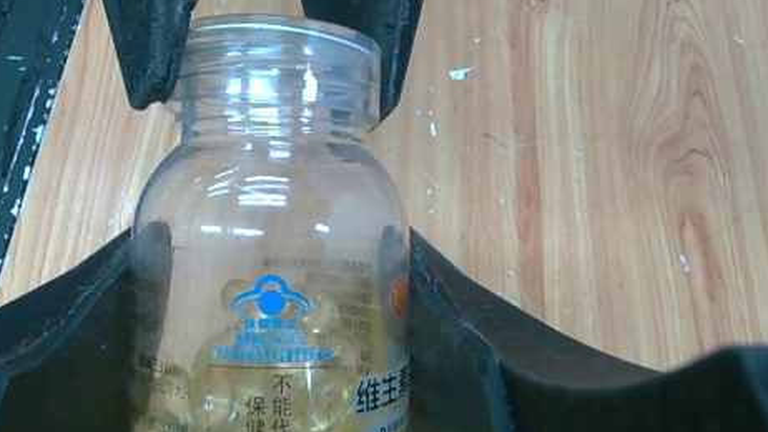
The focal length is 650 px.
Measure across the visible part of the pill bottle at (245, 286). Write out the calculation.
Physical span ≈ 4.4 cm
Edge pixels: (137, 286), (408, 288)
Span in the image = √((408 - 137)² + (288 - 286)²) = 271 px
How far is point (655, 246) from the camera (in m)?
0.349
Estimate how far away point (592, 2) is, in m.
0.414
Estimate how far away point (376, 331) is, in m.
0.099
